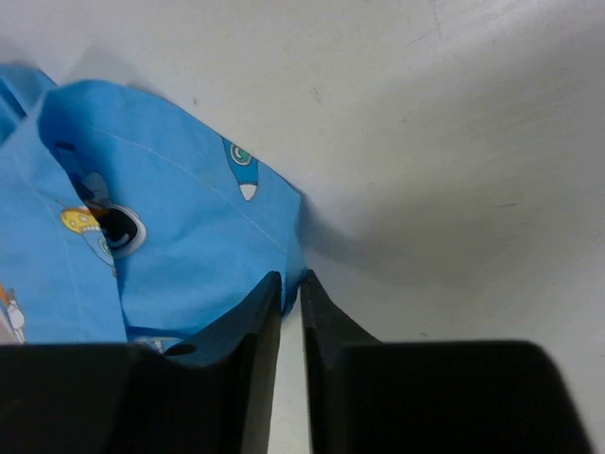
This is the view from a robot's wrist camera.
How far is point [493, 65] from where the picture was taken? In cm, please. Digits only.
10
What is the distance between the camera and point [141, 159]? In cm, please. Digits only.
18
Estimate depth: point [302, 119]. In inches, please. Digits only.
5
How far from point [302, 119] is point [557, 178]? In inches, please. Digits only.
3
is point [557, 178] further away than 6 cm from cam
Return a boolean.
true
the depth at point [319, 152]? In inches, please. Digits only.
6
